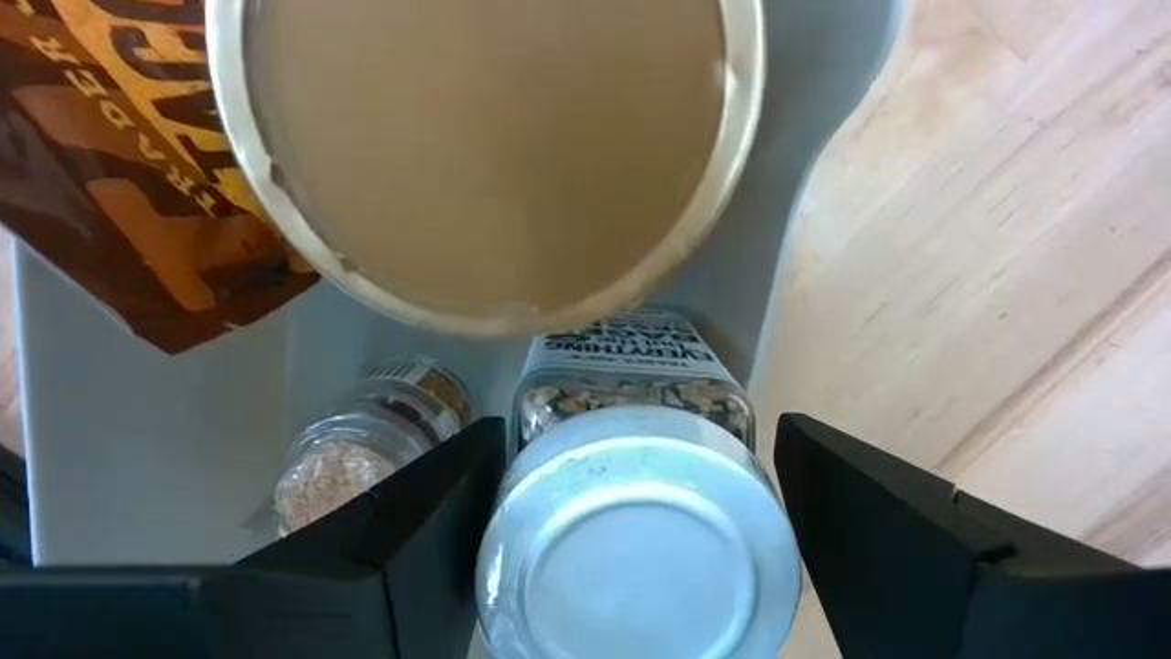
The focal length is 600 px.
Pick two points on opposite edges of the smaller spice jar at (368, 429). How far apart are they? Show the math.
Real size ≈ 5.5 cm
Opposite edges: (275, 488), (455, 376)
Size in pixels = √((455 − 275)² + (488 − 376)²) = 212 px
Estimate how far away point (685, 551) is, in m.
0.074
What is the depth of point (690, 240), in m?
0.067
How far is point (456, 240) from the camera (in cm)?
6.7
